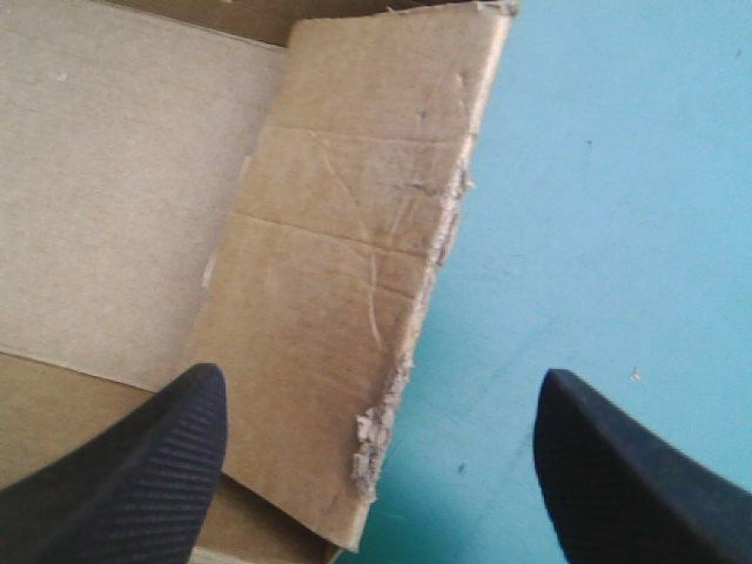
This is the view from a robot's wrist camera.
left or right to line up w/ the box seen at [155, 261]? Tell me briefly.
left
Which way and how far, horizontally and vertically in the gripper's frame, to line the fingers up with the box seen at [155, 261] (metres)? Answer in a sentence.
Move 0.106 meters to the left and 0.028 meters down.
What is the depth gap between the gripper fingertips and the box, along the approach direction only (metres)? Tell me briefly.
About 0.155 meters.
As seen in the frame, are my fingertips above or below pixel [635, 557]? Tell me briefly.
The fingertips appear above pixel [635, 557] in the frame.
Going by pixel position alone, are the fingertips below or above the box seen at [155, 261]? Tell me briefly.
The fingertips appear below the box seen at [155, 261] in the image.
